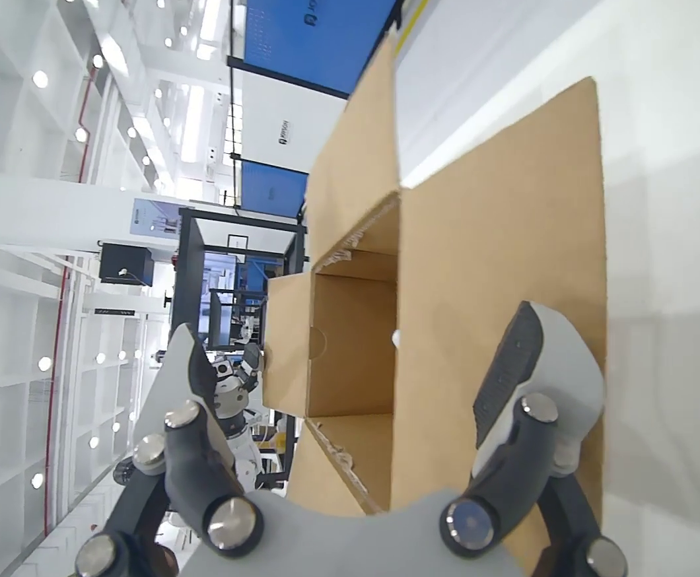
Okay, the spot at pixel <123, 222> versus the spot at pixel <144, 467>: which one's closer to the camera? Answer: spot at pixel <144, 467>
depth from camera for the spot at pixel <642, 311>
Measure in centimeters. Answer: 20.2
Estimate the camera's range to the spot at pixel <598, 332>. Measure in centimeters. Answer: 9.3
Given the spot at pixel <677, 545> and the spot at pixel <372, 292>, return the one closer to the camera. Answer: spot at pixel <677, 545>
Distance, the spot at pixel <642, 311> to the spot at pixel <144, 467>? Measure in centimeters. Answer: 28.3
